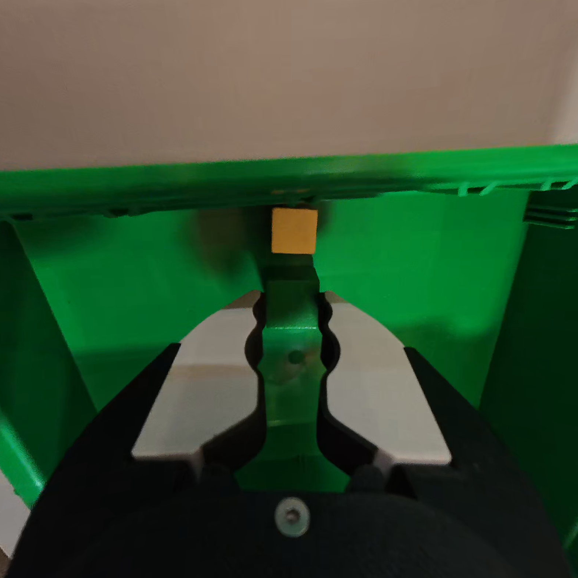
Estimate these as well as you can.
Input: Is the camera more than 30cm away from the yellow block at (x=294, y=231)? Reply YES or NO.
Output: NO
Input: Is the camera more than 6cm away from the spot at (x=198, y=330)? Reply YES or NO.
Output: YES
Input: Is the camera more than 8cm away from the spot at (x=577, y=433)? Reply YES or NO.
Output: YES
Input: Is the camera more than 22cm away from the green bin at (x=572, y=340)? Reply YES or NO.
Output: NO
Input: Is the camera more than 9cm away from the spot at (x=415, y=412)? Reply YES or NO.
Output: NO
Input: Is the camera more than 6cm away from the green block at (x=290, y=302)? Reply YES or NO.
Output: YES
